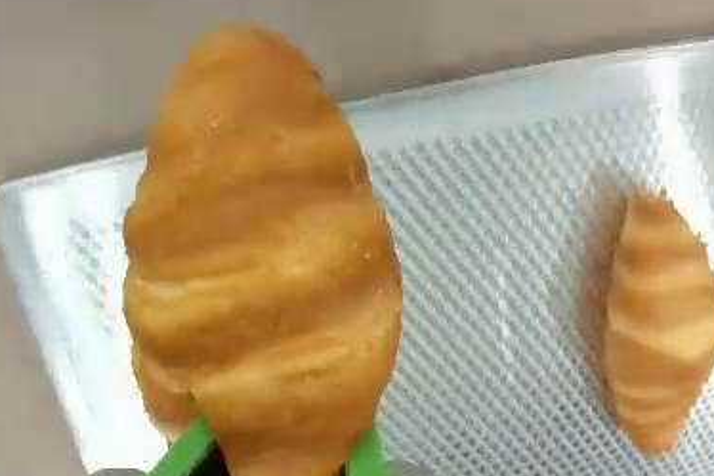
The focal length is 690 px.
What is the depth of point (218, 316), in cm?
11.4
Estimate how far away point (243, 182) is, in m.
0.113
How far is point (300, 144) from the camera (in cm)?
11.4
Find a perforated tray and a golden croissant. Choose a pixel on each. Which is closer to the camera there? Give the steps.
Perforated tray: pixel (503, 176), depth ≈ 31.2 cm
Golden croissant: pixel (262, 287), depth ≈ 11.3 cm
Comparison: 11.3 < 31.2
Closer to the camera: golden croissant
